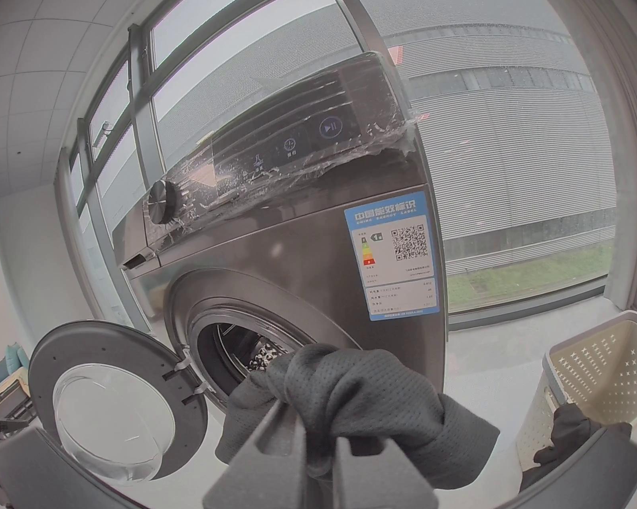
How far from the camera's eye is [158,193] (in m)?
0.224

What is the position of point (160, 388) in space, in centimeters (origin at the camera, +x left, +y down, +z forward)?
(33.7, 28.0, 32.1)

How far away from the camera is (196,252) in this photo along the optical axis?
0.804 ft

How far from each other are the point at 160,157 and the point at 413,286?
1.739 m

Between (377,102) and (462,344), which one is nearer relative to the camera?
(377,102)

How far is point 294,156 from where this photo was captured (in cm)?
16.1

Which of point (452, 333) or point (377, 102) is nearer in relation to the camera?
point (377, 102)

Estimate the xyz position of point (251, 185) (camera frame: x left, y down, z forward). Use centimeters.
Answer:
(6.0, -6.3, 17.9)

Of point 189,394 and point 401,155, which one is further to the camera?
point 189,394

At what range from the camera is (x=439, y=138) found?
69.3 cm

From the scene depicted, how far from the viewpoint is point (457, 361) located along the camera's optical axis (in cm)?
70.6

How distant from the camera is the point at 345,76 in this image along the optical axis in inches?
5.36

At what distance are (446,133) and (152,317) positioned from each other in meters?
1.118

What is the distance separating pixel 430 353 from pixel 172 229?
339 mm

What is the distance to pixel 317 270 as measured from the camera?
0.644 feet

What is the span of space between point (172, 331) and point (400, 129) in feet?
1.649

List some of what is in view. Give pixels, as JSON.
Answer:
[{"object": "cream lattice laundry basket", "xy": [610, 368]}]

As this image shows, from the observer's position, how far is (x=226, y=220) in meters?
0.212
